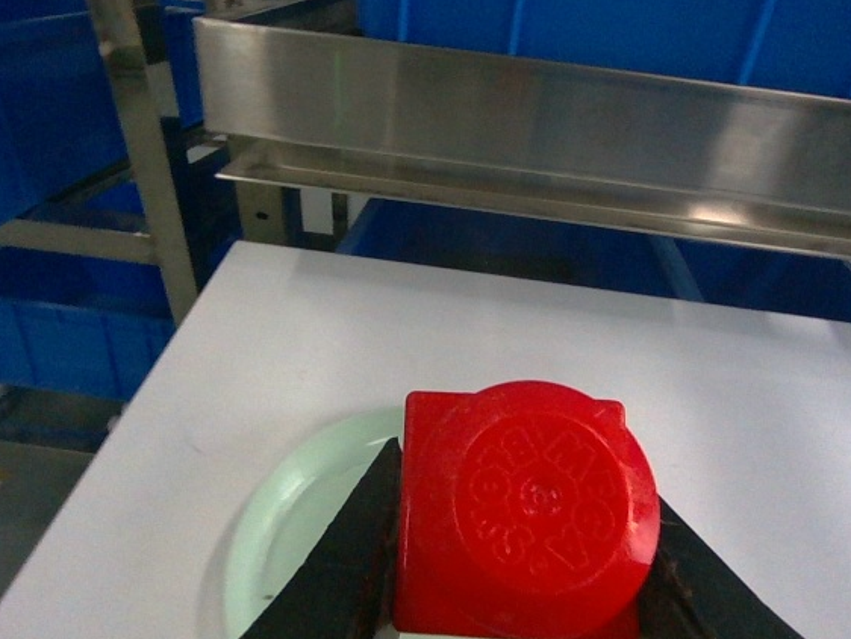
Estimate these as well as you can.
(1) Does the red single-stud block measure less than 7.1 cm from side to side? Format: JSON
Solution: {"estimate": true}
(2) How do the deep blue bin seen at (792, 18) and the red single-stud block compare, which is closer to the camera? Format: JSON
Solution: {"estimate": "red single-stud block"}
